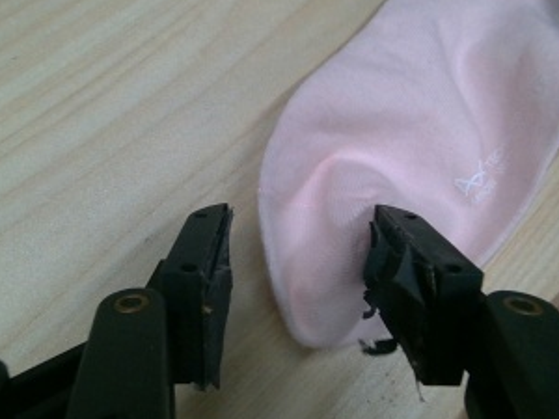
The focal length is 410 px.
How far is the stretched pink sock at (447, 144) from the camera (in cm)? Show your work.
True size ≈ 7.1 cm
Endpoints: (349, 43), (519, 218)
Size in the image = √((519 - 349)² + (218 - 43)²) = 244 px
Distance from the camera = focal length · true size / size in the image = 410 · 7.1 / 244 = 11.9 cm
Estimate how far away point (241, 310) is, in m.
0.111
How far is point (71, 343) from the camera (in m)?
0.104
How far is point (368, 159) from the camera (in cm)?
10.7
